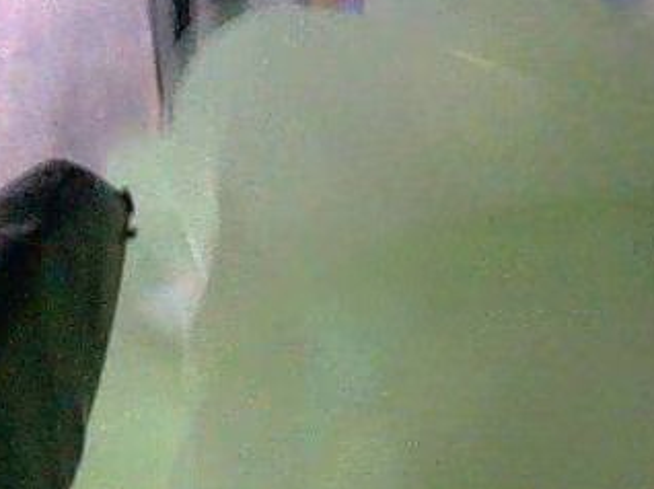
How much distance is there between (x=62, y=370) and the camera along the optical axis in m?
0.082

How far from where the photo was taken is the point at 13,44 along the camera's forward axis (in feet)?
2.692

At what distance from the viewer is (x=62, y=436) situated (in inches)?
3.29

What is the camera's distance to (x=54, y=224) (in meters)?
0.082
